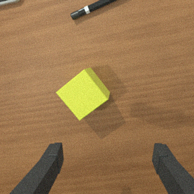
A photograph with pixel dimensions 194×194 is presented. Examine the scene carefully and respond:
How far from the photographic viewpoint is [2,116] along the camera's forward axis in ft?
0.959

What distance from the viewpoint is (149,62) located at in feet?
0.784

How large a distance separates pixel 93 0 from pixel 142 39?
0.088 m

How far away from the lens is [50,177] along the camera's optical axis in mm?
121

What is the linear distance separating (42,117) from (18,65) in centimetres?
9.1

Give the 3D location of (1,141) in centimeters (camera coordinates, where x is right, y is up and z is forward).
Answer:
(-17.0, -8.0, 30.4)

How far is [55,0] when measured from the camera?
237 mm

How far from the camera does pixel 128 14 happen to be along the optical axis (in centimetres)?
22.8

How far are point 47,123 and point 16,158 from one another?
0.096m

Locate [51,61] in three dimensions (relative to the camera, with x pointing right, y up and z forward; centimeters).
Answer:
(-6.9, 5.6, 25.8)

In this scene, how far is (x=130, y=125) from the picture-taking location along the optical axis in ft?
0.871

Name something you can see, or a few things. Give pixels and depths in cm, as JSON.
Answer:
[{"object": "block", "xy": [84, 93], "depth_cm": 21.2}]

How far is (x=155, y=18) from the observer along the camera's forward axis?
0.736 feet

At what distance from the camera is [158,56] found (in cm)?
23.5
